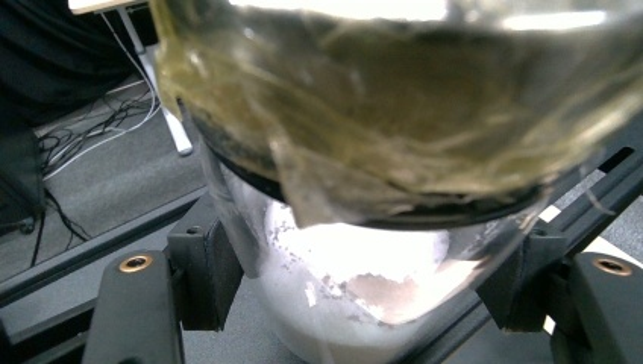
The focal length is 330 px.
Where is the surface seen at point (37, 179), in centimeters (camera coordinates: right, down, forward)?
(-127.9, -0.8, 147.1)

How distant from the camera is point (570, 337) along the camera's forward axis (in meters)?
0.068

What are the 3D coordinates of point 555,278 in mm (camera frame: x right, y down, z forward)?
(52, 22, 72)

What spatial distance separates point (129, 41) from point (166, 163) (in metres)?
0.643

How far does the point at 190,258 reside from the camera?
0.073 meters

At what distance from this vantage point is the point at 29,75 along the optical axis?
154.4 cm

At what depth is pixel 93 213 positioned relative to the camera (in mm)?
1374

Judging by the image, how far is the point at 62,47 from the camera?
5.074ft

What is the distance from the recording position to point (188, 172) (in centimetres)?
151.7

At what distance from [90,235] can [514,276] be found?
5.130 ft

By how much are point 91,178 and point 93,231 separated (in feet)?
1.090

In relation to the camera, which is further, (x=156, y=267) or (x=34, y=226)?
(x=34, y=226)

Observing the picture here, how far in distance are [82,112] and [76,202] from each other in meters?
0.667

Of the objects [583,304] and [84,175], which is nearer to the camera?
[583,304]

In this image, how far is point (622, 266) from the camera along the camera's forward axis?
6.7 cm

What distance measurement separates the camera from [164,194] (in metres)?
1.425

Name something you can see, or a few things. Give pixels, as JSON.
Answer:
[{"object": "jar", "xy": [357, 279]}]

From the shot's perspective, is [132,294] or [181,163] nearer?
[132,294]
